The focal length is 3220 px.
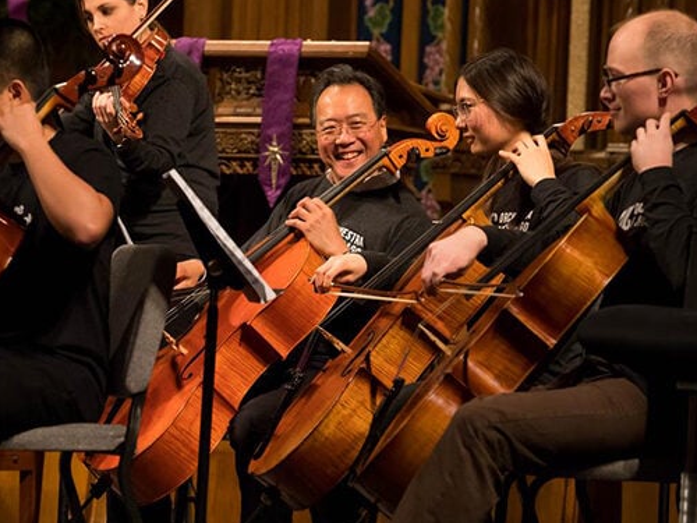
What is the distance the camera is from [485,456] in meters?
5.64

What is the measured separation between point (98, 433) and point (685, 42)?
1.34m

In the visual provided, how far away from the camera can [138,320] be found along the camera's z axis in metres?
6.01

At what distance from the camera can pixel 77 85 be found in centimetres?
599

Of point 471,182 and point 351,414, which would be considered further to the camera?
point 471,182

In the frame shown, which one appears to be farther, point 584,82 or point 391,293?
point 584,82

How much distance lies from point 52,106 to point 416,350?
3.71 feet

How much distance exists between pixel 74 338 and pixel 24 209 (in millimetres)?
271

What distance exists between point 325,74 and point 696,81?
2.52 metres

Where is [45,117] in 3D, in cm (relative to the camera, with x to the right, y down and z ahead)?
(-58, -28, 618)

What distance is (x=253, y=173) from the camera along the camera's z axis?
1047 centimetres

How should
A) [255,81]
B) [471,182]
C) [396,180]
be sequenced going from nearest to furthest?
1. [396,180]
2. [255,81]
3. [471,182]

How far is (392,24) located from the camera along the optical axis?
12691 mm

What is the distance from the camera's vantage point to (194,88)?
27.9 ft

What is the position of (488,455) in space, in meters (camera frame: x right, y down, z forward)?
(0.25, 0.34, 5.65)

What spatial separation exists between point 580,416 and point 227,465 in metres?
3.07

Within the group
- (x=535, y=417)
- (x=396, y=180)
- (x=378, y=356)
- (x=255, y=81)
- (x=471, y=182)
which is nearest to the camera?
(x=535, y=417)

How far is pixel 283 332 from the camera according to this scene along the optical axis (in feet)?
23.5

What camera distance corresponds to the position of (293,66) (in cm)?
1016

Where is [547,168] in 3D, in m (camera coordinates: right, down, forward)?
(0.43, -0.20, 7.01)

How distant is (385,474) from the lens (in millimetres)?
6126

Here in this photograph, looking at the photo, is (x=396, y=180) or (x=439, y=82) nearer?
(x=396, y=180)

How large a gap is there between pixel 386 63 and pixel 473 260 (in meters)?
3.87
